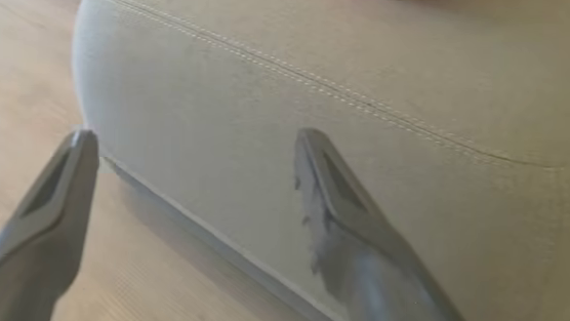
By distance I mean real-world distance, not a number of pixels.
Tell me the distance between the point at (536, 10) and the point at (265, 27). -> Straight line: 24.4 centimeters.
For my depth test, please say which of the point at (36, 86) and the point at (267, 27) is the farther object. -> I think the point at (36, 86).
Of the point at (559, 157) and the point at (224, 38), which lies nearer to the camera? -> That's the point at (559, 157).
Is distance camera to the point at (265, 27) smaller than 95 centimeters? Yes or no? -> yes
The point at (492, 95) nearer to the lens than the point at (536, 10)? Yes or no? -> yes
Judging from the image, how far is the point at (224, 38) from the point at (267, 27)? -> They're about 4.1 centimeters apart.
